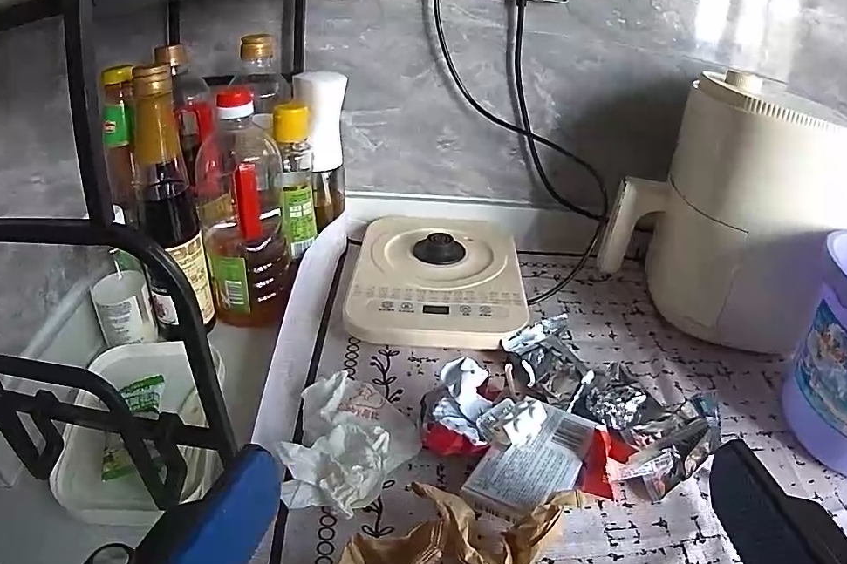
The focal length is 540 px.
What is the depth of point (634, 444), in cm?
38.8
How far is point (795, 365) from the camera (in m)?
0.431
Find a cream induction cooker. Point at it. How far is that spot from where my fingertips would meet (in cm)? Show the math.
Where the fingertips would meet: at (489, 437), depth ~ 13.1 cm
Cream induction cooker: at (431, 283), depth ~ 52.9 cm
Ahead = object depth - fingertip depth = 52.9 - 13.1 = 39.8 cm
Right of the fingertips ~ -5.8 cm
Down from the fingertips ~ -4.9 cm
Distance = sqrt(ahead**2 + right**2 + down**2) = sqrt(39.8**2 + (-5.8)**2 + (-4.9)**2) = 40.5 cm
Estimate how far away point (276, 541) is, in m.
0.300
